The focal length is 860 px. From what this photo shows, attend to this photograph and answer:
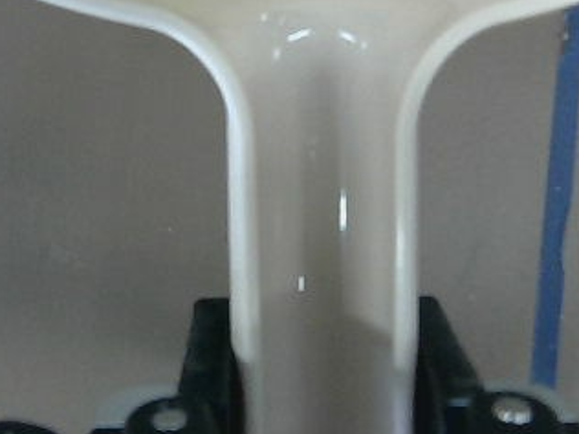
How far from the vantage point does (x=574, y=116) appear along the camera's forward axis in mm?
332

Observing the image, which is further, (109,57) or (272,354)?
(109,57)

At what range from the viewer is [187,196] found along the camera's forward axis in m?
0.326

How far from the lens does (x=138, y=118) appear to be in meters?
0.325

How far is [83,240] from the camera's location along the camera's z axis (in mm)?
325

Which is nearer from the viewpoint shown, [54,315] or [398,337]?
[398,337]

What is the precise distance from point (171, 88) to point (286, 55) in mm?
187

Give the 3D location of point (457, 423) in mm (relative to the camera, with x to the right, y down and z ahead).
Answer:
(23, 28, 122)

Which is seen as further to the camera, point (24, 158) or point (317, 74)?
point (24, 158)

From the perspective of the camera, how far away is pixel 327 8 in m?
0.145

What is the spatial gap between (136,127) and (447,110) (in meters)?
0.120

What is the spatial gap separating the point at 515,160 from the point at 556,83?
3.4 centimetres

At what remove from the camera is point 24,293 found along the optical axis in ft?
1.063

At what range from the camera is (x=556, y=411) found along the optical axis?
11.5 cm

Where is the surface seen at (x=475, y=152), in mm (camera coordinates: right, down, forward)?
(71, -25, 331)

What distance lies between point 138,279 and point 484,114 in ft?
0.480

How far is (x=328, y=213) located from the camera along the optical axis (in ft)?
0.482

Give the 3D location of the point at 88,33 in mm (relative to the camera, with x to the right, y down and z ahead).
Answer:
(-77, -71, 324)

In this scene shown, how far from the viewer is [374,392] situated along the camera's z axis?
14.4 cm

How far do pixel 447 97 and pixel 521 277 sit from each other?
74mm

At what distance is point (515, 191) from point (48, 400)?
19.3cm
